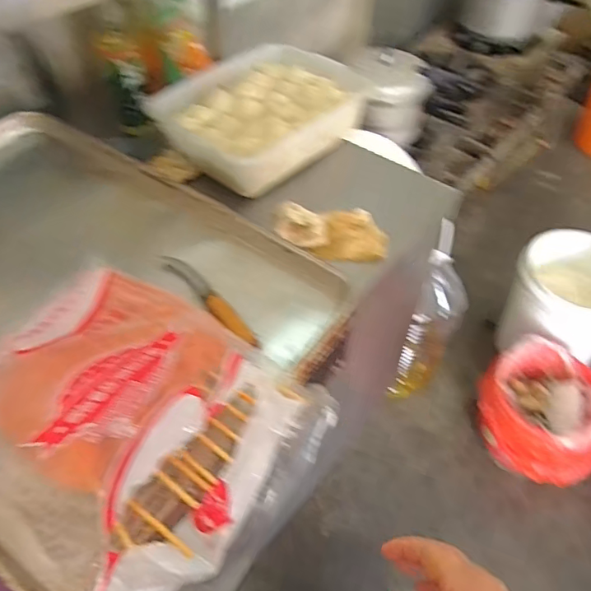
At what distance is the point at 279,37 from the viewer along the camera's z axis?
1509mm

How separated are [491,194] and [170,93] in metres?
1.389

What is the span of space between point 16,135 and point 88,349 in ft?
1.599

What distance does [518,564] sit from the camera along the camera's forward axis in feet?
4.178

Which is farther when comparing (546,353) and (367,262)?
(546,353)

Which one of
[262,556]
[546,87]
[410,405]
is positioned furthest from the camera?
[546,87]

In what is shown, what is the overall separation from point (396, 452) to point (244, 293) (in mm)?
980

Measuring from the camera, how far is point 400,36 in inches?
81.34

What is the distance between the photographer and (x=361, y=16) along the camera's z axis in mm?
1848

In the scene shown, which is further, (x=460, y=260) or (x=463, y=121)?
(x=460, y=260)

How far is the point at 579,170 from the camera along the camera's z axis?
2.336 meters

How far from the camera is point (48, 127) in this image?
2.569 ft

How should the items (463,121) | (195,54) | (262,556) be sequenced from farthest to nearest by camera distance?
1. (463,121)
2. (262,556)
3. (195,54)

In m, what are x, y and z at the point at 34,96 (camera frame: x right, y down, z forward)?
(-0.555, -0.423, 1.098)

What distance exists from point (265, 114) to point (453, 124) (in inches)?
41.84

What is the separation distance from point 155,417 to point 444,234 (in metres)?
1.007

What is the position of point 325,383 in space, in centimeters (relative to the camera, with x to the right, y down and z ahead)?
(3.5, 10.3, 60.8)

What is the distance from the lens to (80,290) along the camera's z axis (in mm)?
556

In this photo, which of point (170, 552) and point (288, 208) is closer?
point (170, 552)

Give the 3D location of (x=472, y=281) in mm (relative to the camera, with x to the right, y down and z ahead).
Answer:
(696, -53, 2023)

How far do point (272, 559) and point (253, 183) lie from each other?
886 mm

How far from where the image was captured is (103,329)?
50.6cm

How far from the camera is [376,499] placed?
132.4 cm
